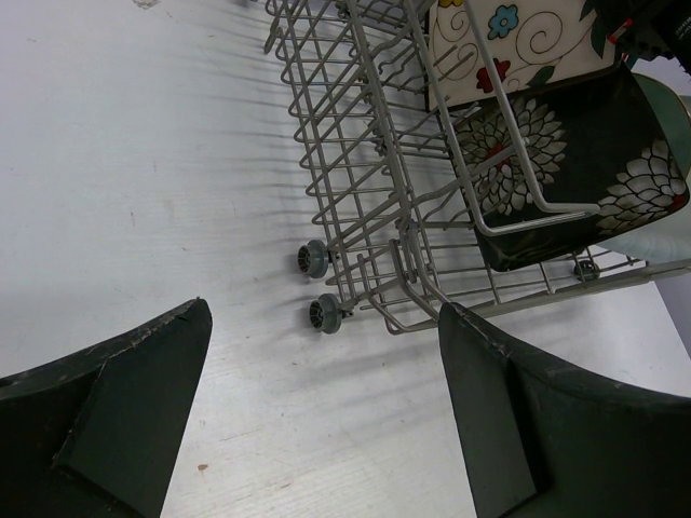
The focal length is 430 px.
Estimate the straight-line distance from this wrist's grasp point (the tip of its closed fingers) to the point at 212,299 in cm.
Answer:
22.3

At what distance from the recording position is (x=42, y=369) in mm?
83

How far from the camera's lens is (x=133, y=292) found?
32.0 cm

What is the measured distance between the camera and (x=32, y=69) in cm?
33.7

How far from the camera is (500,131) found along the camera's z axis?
0.490 meters

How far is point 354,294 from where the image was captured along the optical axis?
13.04 inches

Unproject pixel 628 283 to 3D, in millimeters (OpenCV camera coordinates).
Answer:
(288, 20, 415)

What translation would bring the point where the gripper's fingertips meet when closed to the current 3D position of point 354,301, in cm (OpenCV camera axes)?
(1.9, 1.3, 18.1)

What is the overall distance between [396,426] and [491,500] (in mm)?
317

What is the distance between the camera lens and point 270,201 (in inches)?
16.17

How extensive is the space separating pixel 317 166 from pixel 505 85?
8.89 inches

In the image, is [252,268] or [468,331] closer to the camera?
[468,331]

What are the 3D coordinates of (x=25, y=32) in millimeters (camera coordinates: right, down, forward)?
(-256, -189, 345)

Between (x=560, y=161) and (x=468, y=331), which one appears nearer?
(x=468, y=331)

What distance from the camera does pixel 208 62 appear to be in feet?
1.409

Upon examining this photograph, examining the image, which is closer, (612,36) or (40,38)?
(40,38)

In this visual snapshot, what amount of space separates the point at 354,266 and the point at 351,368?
114 mm

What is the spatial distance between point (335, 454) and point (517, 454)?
11.99 inches

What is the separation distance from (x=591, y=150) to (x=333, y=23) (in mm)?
335

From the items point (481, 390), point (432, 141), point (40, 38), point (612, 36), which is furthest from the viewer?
point (432, 141)

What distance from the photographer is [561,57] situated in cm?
41.0

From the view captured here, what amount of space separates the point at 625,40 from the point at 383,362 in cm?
36.4

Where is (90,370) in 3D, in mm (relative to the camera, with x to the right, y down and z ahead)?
(-49, 22, 84)

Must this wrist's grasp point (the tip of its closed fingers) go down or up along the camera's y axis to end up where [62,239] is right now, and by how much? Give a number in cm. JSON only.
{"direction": "up", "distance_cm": 3.4}

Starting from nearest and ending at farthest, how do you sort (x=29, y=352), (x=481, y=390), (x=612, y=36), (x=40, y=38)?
(x=481, y=390) < (x=29, y=352) < (x=40, y=38) < (x=612, y=36)

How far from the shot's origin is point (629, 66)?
40.9 centimetres

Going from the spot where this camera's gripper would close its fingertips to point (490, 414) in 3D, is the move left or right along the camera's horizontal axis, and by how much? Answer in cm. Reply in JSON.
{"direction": "right", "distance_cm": 4.1}
